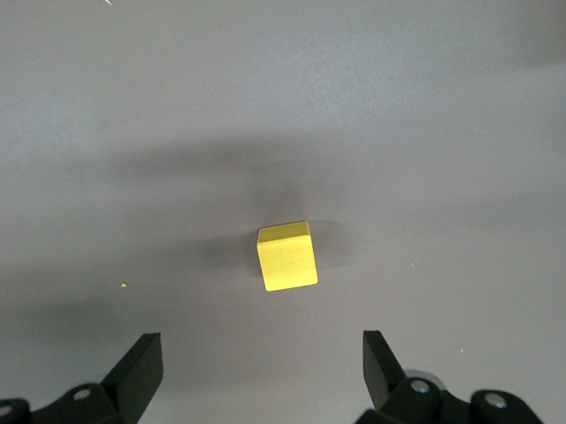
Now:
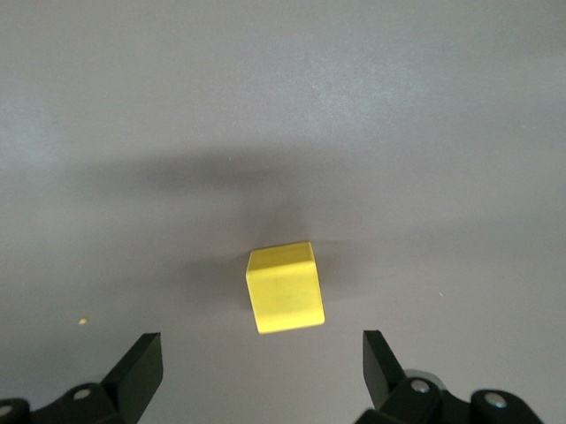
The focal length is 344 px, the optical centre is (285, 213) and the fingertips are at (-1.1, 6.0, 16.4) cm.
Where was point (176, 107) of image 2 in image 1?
[198, 106]
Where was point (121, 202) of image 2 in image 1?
[154, 187]
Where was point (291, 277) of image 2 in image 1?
[292, 247]
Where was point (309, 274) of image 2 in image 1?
[306, 245]
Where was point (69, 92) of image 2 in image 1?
[115, 99]
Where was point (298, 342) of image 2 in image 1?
[297, 297]
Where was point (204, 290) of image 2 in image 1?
[222, 259]
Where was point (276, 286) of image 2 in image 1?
[280, 254]
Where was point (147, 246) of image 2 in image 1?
[175, 224]
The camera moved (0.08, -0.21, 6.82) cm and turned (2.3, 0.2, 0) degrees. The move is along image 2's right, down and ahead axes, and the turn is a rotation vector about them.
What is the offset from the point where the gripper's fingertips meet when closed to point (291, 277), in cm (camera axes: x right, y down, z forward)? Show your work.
Same point in image 1: (292, 247)
Lens distortion: small
Without the rotation = (292, 247) rotated by (-2.3, -0.2, 0) degrees = (291, 261)
Disparity in y = 261 - 277 = -16 px
Pixels from centre = 261 - 213 = 48 px
Depth = (focal length · move down - pixels from centre · move ahead) / disparity = (344 · (-0.21) - 48 · 6.82) / (-16) = (-72.24 - 327.36) / (-16) = -399.6 / (-16) = 25.0 cm
Right of the camera = (x - centre x) · depth / focal length = (291 - 285) · 25.0 / 344 = 0.4 cm
Down from the camera = (y - centre y) · depth / focal length = (277 - 213) · 25.0 / 344 = 4.7 cm
Offset = (right, down, depth) - fingertips = (0.4, 4.7, 25.0) - (-1.1, 6.0, 16.4) = (1.5, -1.3, 8.6) cm
If I closed now, would that point be between the fingertips? no
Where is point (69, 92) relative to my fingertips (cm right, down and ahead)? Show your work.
Same point in image 1: (115, 99)
Lens distortion: small
Without the rotation = (115, 99) rotated by (-2.3, -0.2, 0) degrees = (116, 114)
Disparity in x = 116 - 69 = 47 px
Pixels from centre = 116 - 285 = -169 px
Depth = (focal length · move right - pixels from centre · move ahead) / disparity = (344 · 0.08 - (-169) · 6.82) / 47 = (27.52 - (-1152.58)) / 47 = 1180.1 / 47 = 25.1 cm
Right of the camera ≈ -16.0 cm
Down from the camera ≈ -9.0 cm
Offset = (right, down, depth) - fingertips = (-16.0, -9.0, 25.1) - (-1.1, 6.0, 16.4) = (-14.9, -15.0, 8.7) cm
If I closed now, would that point be between the fingertips? no
